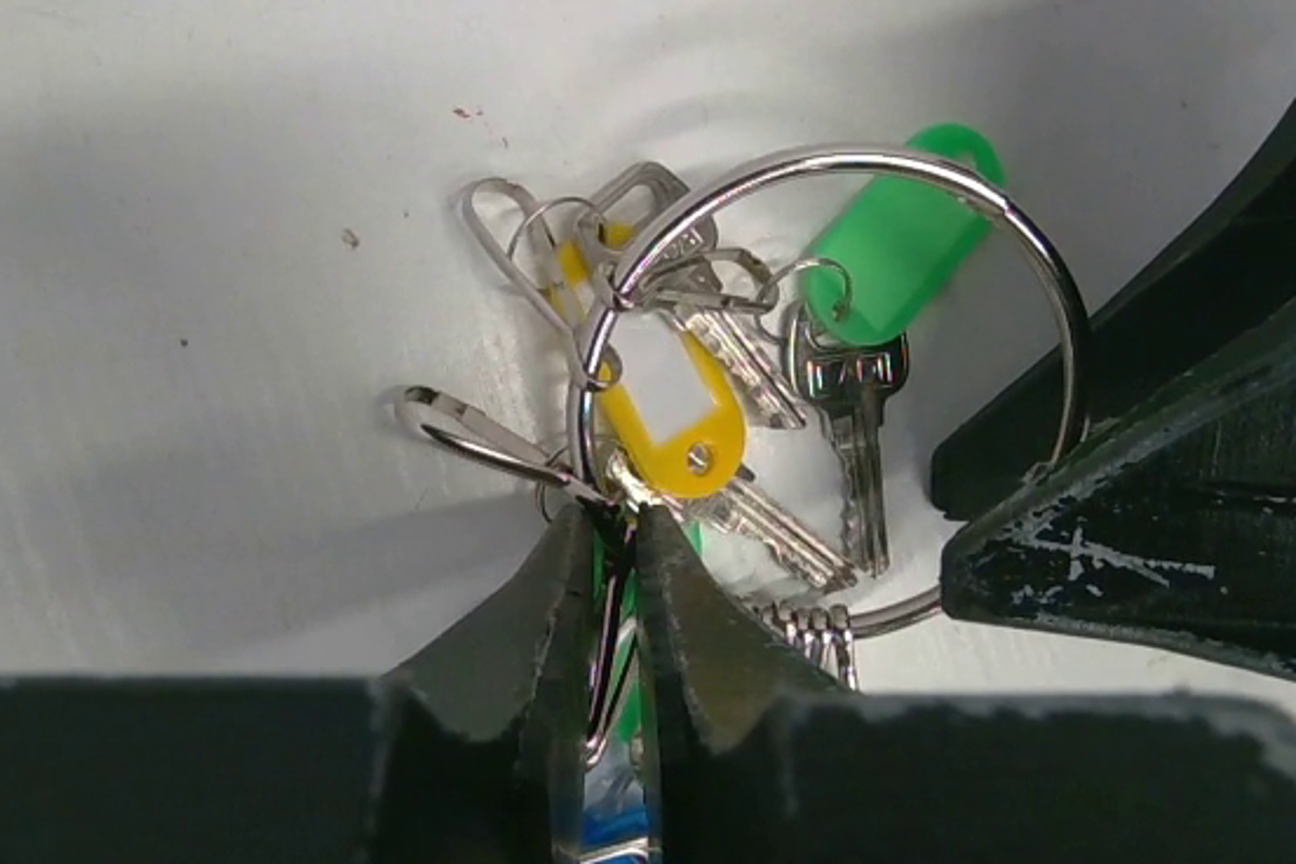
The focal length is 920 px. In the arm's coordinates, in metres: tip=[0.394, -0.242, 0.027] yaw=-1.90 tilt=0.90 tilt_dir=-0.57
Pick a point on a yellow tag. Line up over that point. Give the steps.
Yellow tag: at (667, 428)
Going straight down, the gripper lands at: (621, 524)
Error right in the image ≈ 0.008 m
Error up in the image ≈ 0.016 m
Image right, in the arm's axes = (cos(yaw), sin(yaw)) = (cos(-1.90), sin(-1.90)) = (-0.323, -0.946)
Image up, in the arm's axes = (-sin(yaw), cos(yaw)) = (0.946, -0.323)
Move = error right × image right + error up × image up = 0.008 × (-0.323, -0.946) + 0.016 × (0.946, -0.323) = (0.013, -0.013) m
New position = tip + move = (0.394, -0.242) + (0.013, -0.013) = (0.407, -0.255) m
Length of the move = √(0.013² + (-0.013)²) = 0.018 m
Lined up before moving (within 0.02 m)? 0.018 < 0.02, so yes
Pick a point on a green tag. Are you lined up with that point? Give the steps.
Green tag: at (902, 228)
Going straight down, the gripper lands at: (621, 524)
Error right in the image ≈ 0.053 m
Error up in the image ≈ 0.051 m
Image right, in the arm's axes = (cos(yaw), sin(yaw)) = (cos(-1.90), sin(-1.90)) = (-0.323, -0.946)
Image up, in the arm's axes = (-sin(yaw), cos(yaw)) = (0.946, -0.323)
Move = error right × image right + error up × image up = 0.053 × (-0.323, -0.946) + 0.051 × (0.946, -0.323) = (0.031, -0.067) m
New position = tip + move = (0.394, -0.242) + (0.031, -0.067) = (0.425, -0.309) m
Length of the move = √(0.031² + (-0.067)²) = 0.074 m
Lined up (within 0.02 m)? 0.074 ≥ 0.02, so no
